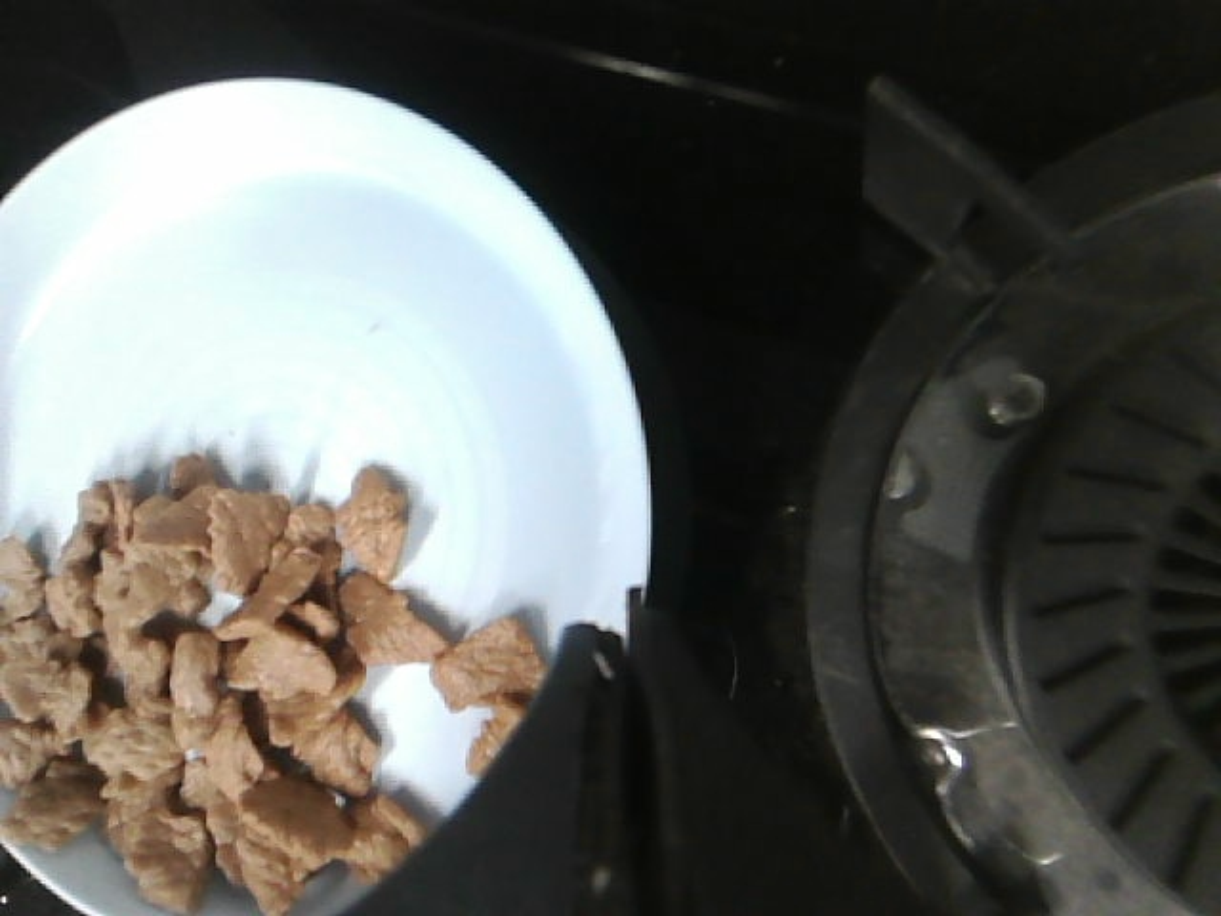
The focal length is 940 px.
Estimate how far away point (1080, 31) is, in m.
0.18
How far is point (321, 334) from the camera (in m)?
0.22
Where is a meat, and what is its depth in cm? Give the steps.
Pixel: (371, 520)
Opposite edges: (371, 468), (371, 573)
Apparent size = 573 - 468 = 105 px
Actual size ≈ 2.3 cm
Depth = focal length * actual size / apparent size = 940 * 2.3 / 105 = 20.6 cm
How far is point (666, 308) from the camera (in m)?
0.20
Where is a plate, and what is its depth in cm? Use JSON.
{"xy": [273, 275], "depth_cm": 22.0}
